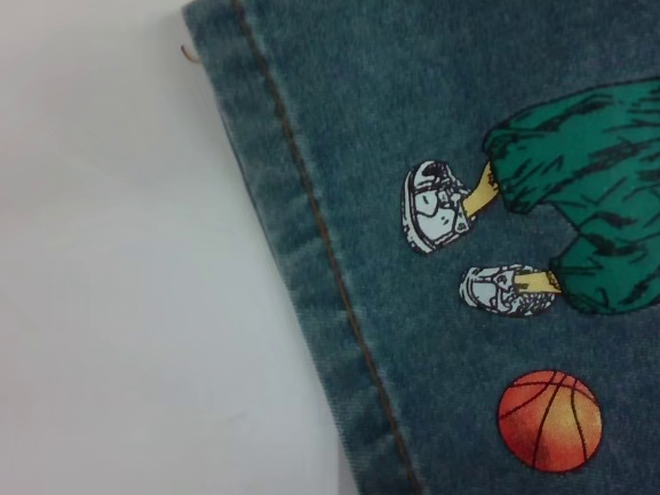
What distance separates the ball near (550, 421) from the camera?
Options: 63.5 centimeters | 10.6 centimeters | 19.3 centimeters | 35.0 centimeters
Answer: 19.3 centimeters
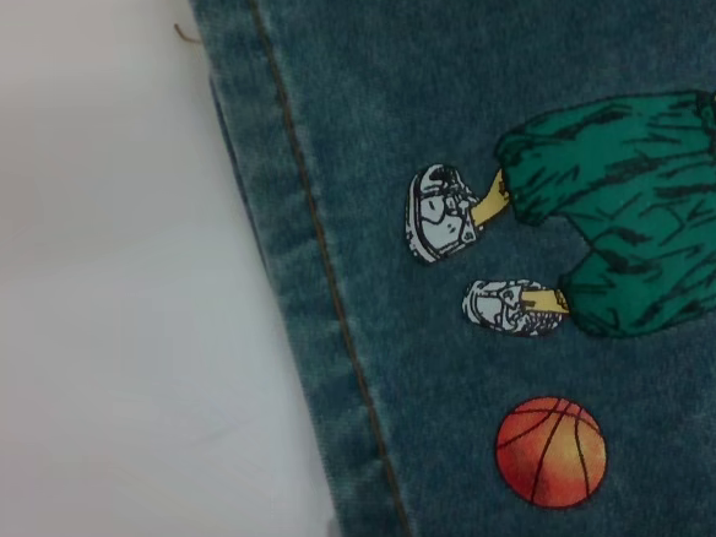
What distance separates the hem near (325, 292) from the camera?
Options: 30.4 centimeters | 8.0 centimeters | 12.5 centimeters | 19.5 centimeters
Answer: 19.5 centimeters
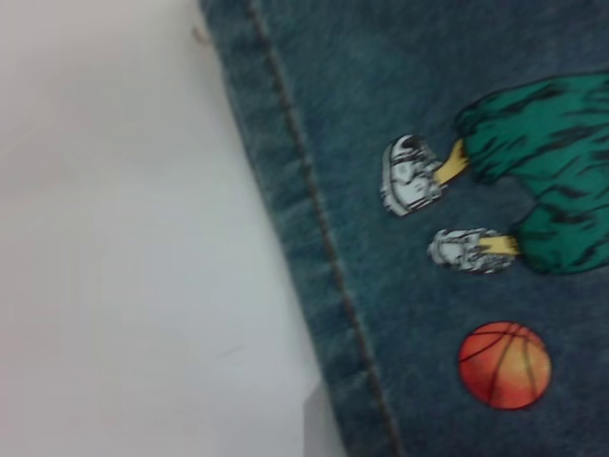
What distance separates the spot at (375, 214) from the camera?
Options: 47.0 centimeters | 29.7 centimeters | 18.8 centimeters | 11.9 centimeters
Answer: 18.8 centimeters
